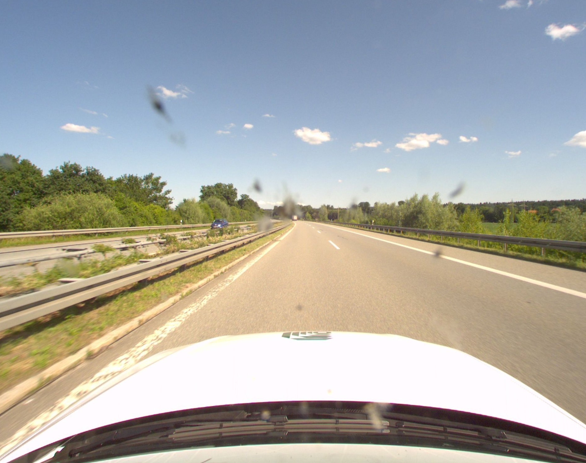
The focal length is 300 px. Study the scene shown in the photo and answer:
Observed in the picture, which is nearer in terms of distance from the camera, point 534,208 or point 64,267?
point 64,267

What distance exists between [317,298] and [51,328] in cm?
406

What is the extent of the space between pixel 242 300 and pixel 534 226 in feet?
71.4

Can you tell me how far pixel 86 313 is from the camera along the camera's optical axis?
15.0 feet

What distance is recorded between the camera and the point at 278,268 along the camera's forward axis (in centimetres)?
972

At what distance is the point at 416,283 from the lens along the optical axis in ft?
22.6

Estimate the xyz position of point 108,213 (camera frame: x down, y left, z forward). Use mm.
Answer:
(-1677, 17109, 28685)

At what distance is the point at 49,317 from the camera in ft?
14.3

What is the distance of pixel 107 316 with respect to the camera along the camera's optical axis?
4542 mm

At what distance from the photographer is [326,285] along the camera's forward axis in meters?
7.01

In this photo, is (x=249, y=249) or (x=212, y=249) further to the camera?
(x=249, y=249)

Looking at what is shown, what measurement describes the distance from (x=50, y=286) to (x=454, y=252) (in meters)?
13.1

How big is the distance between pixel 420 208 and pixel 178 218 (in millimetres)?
35704

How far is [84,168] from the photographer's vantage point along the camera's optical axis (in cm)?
4668

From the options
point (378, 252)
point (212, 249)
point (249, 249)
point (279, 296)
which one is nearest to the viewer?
point (279, 296)

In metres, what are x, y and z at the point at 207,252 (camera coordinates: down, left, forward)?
(0.60, 2.57, 9.29)

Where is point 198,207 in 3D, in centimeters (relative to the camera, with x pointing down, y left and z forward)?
(-412, 1577, 5140)

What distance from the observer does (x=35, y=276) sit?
4.37 meters

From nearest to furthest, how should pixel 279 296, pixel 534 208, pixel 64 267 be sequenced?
pixel 64 267
pixel 279 296
pixel 534 208

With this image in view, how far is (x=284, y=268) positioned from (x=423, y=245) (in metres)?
9.93

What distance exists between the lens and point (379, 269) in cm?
905

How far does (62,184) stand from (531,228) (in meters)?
54.8

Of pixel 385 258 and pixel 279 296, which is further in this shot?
pixel 385 258
